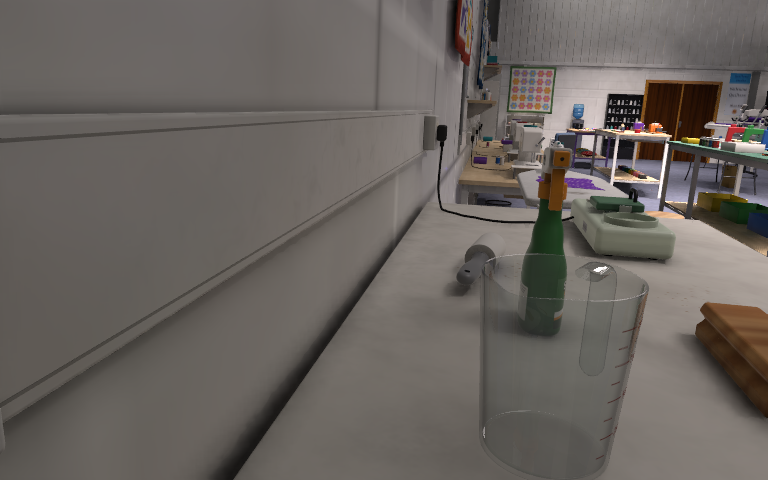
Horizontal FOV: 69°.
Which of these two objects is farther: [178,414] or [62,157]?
[178,414]

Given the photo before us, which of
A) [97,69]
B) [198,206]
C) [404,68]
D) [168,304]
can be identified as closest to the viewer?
[97,69]

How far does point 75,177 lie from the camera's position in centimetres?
23.0

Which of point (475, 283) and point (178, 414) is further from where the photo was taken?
point (475, 283)

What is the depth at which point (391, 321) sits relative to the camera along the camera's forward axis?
0.707 m

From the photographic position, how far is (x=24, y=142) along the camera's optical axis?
8.01 inches

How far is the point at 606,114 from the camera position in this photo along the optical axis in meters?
14.738

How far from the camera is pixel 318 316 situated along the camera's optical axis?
0.645m

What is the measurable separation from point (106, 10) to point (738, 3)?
17195 mm

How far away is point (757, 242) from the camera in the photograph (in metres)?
4.298

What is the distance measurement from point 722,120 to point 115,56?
16.957 meters

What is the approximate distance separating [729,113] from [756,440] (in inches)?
655.06

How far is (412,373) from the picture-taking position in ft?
1.874

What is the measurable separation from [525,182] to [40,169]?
7.215ft

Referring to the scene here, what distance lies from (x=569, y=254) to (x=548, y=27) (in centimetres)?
1530.8

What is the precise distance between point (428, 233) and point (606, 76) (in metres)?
15.281

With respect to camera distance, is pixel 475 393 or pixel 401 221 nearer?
pixel 475 393

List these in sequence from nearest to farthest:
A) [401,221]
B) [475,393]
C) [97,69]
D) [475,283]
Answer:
1. [97,69]
2. [475,393]
3. [475,283]
4. [401,221]

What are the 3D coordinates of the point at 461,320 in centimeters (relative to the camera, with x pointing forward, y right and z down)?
(71.9, 9.9, 10.3)

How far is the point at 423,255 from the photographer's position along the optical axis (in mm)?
1025

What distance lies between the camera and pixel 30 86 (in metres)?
0.219

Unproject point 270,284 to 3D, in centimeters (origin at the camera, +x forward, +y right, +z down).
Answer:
(48.8, -9.8, 3.9)

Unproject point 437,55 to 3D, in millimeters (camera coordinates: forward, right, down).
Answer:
(1707, 162, -559)
